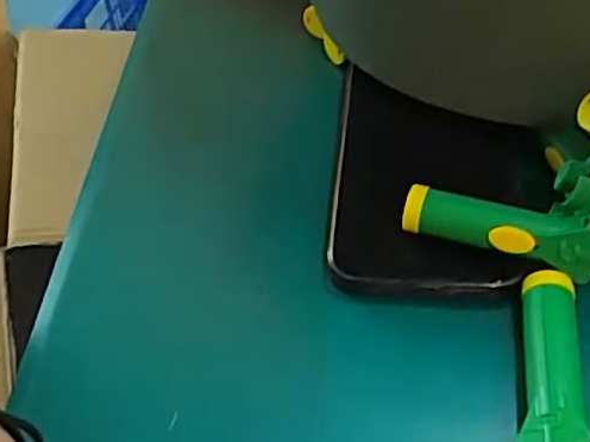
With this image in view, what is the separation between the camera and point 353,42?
1.277 ft

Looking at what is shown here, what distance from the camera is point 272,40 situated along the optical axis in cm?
53.6

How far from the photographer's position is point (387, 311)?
0.626 meters

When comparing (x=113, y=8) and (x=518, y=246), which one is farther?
(x=113, y=8)

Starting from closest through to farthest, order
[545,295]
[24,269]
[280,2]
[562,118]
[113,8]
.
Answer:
1. [545,295]
2. [562,118]
3. [280,2]
4. [24,269]
5. [113,8]

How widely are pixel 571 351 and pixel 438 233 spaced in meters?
0.068

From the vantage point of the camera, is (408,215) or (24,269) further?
(24,269)

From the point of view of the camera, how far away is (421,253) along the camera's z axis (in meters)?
0.312

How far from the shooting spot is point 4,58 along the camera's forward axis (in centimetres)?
82.8

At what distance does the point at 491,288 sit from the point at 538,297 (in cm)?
1.8

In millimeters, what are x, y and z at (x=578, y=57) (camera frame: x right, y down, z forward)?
(111, -64, 298)

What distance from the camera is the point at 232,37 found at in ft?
1.765

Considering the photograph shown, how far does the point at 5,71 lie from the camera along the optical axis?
828 millimetres

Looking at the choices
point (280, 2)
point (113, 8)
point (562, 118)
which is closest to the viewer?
point (562, 118)

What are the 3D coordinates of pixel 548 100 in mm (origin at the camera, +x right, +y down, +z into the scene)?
(108, -51, 325)

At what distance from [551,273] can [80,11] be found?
122.5 cm

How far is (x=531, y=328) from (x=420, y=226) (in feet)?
0.192

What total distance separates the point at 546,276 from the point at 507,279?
0.015 meters

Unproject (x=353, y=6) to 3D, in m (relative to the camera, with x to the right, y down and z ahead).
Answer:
(0.028, -0.102, 0.361)

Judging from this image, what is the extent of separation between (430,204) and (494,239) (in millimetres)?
29

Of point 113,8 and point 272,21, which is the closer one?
point 272,21

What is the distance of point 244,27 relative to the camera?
1.730ft

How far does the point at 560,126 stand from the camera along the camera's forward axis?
1.098ft
